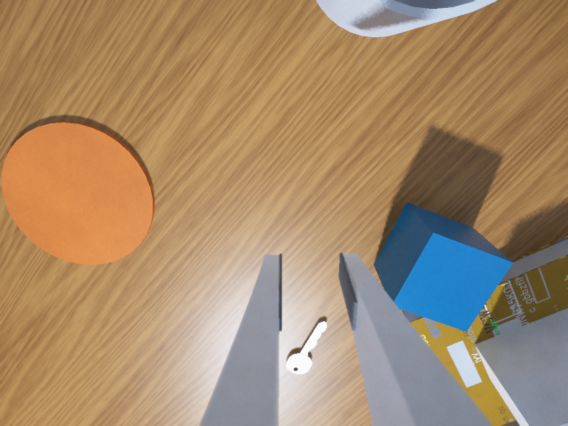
Where does the box at (532,370) sit, left or right, with respect to the gripper?
right
gripper to the cube at (439,267) move?? left right up down fwd back
Give it in metres. Number only. Count right and up and forward as positive.
(0.077, -0.035, 0.059)
In the wrist camera image, what side-to-side and up-down translation aligns the tool tip with the spot at pixel (48,132)? Give it in metres. Number only. Count right and up as positive.
(-0.153, 0.031)
